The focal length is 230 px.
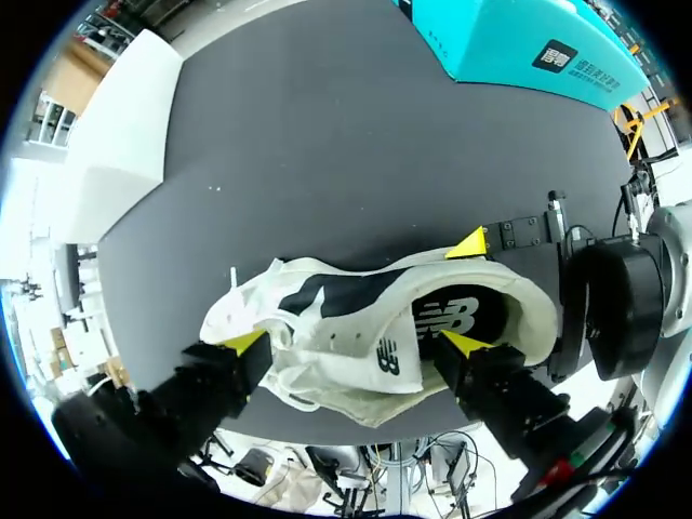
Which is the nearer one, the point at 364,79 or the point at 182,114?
the point at 364,79

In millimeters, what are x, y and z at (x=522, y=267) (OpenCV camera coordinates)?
(175, 13, 183)

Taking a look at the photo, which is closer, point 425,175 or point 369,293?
point 369,293

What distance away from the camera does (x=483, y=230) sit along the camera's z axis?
141 millimetres

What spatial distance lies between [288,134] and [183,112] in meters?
0.222

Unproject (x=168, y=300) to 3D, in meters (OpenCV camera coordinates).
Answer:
(-0.261, 0.064, 0.244)

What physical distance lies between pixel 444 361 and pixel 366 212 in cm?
14.7

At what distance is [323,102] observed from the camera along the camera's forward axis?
0.204 meters

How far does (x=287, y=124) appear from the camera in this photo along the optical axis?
21.0 centimetres

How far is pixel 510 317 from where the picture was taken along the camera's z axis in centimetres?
12.9

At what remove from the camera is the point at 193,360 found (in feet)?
0.209

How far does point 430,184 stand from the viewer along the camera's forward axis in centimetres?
19.4

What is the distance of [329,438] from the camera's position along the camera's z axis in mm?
220

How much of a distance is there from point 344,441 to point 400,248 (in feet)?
0.818

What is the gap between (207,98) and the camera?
225 mm

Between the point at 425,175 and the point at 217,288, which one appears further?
the point at 217,288

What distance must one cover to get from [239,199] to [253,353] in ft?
0.608
